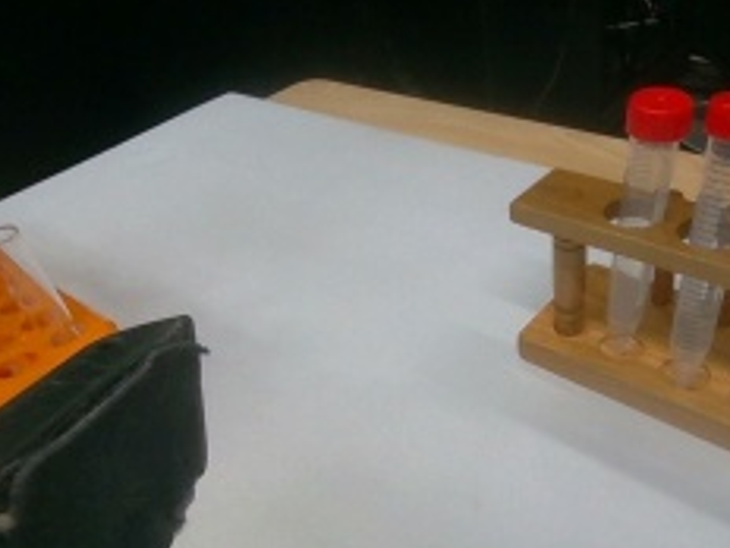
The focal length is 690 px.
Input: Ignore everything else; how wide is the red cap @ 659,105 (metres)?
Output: 0.020 m
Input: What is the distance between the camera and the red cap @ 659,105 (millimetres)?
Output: 221 mm
